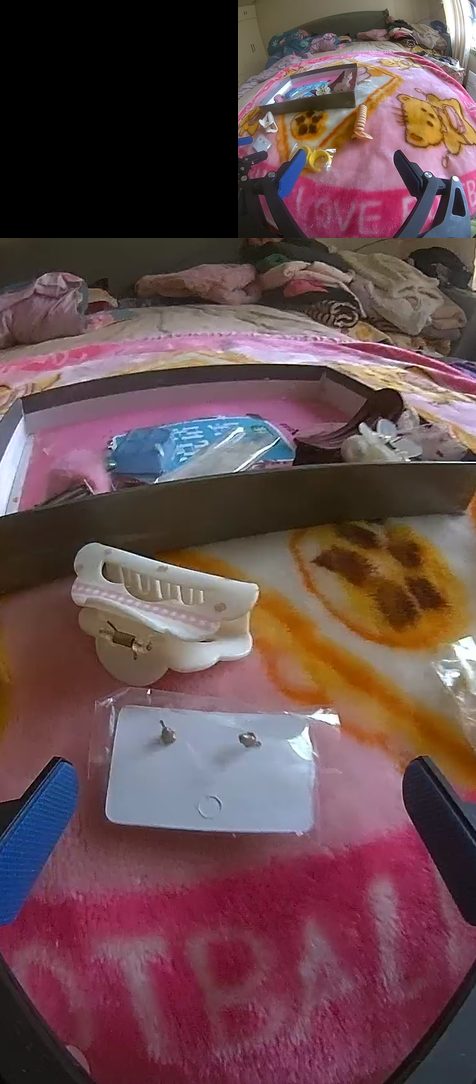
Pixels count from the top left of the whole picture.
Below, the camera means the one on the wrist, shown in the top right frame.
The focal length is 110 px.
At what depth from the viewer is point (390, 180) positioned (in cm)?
13.1

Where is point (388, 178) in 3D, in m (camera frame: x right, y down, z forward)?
(0.044, 0.080, 0.133)

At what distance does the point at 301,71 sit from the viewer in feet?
1.82

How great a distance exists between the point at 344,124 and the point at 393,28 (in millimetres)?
1769

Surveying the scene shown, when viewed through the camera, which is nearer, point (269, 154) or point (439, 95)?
point (269, 154)

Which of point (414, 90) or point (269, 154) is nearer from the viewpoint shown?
point (269, 154)

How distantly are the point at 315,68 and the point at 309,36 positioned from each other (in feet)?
4.07

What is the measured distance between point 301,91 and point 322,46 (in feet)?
3.79

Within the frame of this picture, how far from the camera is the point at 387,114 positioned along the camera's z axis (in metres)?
0.22

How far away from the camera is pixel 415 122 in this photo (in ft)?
0.64

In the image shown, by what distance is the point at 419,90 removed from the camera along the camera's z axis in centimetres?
27.6

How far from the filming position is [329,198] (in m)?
0.12

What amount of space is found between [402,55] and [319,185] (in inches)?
29.17

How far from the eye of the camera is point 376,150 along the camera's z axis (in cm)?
16.7

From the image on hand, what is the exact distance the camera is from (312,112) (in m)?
0.25

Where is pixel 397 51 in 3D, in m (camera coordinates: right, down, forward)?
(0.280, -0.448, 0.621)

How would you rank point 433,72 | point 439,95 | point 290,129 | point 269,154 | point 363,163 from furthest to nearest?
point 433,72 > point 439,95 > point 290,129 > point 269,154 > point 363,163
